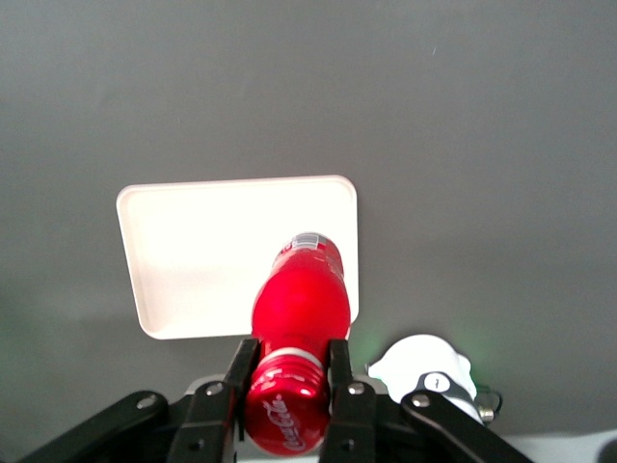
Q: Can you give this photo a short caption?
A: Gripper holding a red bottle above a white tray
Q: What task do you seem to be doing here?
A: Moving a red bottle over a white tray
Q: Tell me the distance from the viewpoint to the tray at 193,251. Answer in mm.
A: About 616 mm.
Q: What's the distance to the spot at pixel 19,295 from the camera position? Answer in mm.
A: About 631 mm.
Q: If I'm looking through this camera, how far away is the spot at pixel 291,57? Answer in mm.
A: About 536 mm.
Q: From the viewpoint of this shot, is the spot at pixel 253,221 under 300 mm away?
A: Nope.
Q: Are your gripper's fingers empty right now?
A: No, they are holding a red bottle.
